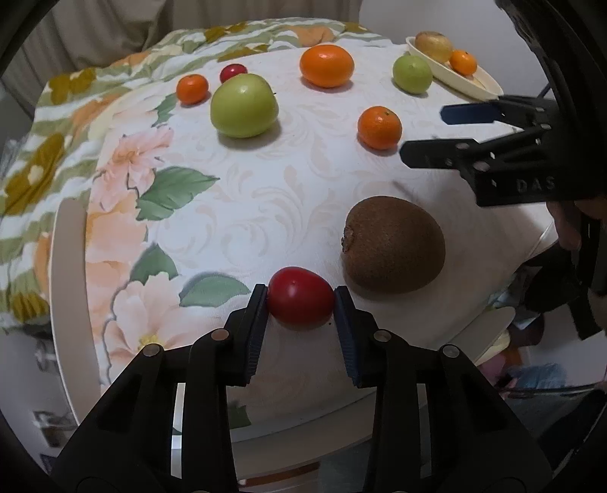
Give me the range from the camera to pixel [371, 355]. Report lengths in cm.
About 7.1 cm from the camera.
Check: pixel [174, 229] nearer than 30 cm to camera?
Yes.
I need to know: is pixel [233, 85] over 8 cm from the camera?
Yes.
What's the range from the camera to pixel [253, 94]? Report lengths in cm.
About 14.4 cm from the camera.
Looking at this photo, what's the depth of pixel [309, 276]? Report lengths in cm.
Maybe 11.0 cm.
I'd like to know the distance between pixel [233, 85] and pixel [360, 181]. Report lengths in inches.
About 4.7 in apart.
